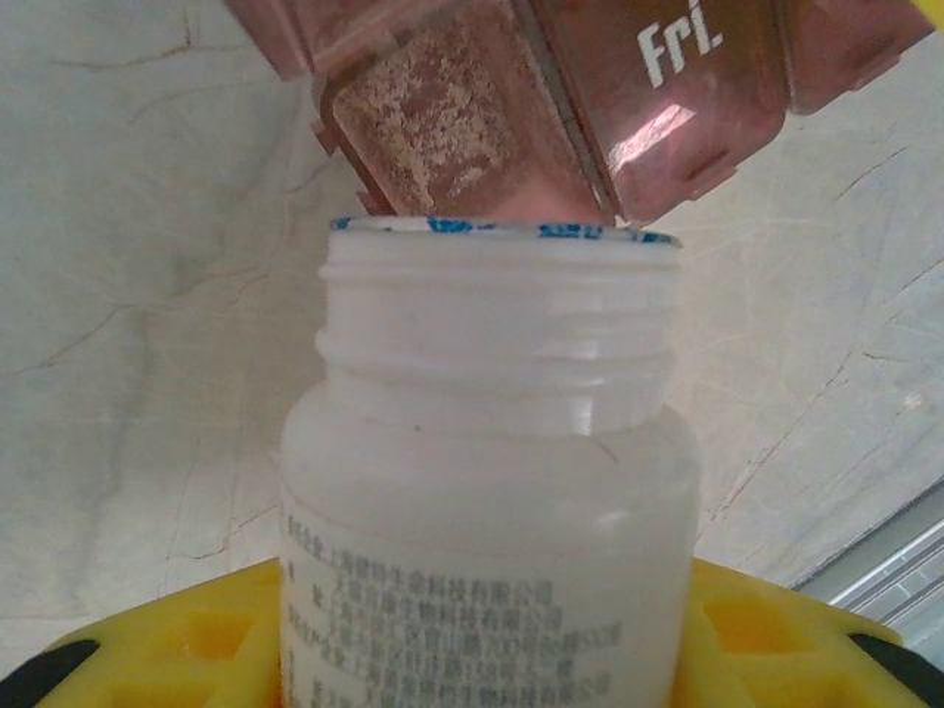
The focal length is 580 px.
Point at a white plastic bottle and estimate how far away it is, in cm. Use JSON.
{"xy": [490, 465], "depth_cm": 5.6}
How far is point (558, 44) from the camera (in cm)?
6.7
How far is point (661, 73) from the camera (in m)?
0.072
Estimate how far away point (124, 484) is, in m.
0.101
